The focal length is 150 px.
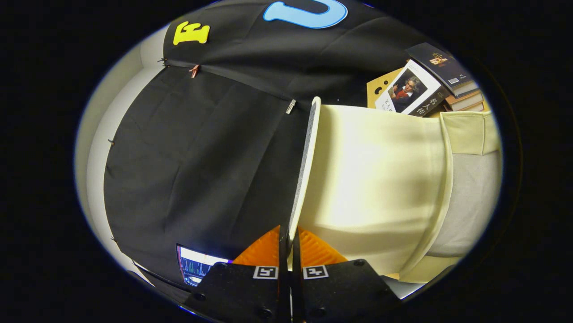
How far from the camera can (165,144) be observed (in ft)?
1.878

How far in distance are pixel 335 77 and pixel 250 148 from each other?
63.1 centimetres

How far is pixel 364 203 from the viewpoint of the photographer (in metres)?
0.158

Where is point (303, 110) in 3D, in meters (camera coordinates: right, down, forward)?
(0.085, -0.409, 0.861)

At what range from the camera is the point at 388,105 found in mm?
358

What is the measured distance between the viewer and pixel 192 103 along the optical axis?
2.054 feet

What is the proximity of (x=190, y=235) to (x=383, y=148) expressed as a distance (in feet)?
2.987

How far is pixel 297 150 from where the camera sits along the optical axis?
2.730 feet

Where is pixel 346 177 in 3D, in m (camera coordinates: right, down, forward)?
(0.065, 0.014, 0.161)

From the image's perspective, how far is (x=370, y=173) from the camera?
6.30 inches

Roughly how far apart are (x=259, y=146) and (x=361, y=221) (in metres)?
0.684

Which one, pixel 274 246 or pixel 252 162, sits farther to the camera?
pixel 252 162

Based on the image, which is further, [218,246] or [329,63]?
[218,246]

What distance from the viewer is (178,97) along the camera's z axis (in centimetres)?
58.7

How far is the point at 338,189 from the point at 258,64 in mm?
847

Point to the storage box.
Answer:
[470,202]

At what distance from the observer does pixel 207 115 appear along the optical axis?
26.04 inches

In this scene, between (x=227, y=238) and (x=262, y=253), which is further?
(x=227, y=238)
